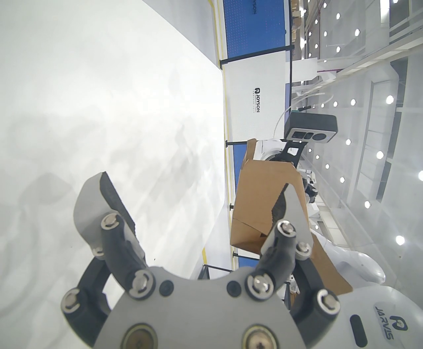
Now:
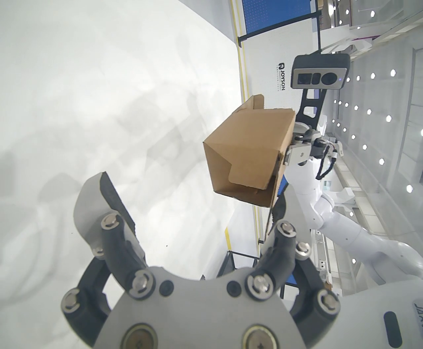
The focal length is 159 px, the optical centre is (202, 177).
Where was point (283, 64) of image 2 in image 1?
[258, 89]
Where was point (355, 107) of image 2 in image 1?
hidden
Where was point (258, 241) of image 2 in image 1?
[233, 254]
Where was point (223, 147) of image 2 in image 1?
moved
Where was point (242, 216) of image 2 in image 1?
[218, 232]
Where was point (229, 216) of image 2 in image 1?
[209, 230]
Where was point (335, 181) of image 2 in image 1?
hidden
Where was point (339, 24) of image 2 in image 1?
[309, 56]
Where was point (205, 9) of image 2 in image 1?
[191, 31]
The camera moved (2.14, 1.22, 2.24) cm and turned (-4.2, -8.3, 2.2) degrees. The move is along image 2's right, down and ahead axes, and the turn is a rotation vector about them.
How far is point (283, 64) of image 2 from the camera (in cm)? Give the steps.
Same point in image 1: (258, 89)
Lens distortion: too large to triangulate
Depth ≈ 231.5 cm
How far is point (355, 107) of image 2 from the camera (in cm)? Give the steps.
Same point in image 1: hidden, so can't triangulate
Depth ≈ 480.6 cm
